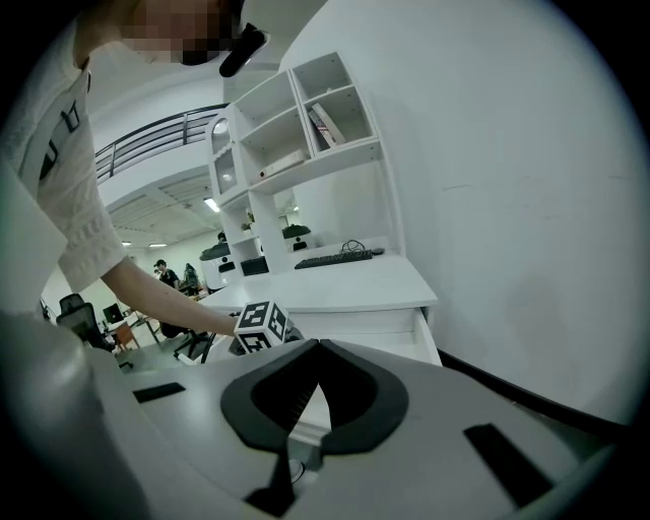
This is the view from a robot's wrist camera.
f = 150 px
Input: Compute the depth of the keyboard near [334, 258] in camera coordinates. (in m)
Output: 0.81 meters
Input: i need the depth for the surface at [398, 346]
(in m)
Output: 0.34 meters
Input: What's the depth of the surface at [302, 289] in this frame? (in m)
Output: 0.54 meters
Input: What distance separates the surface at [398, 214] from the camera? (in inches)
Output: 23 inches
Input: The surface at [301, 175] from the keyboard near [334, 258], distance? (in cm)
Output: 48 centimeters
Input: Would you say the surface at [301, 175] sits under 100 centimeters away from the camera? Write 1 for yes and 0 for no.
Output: 1
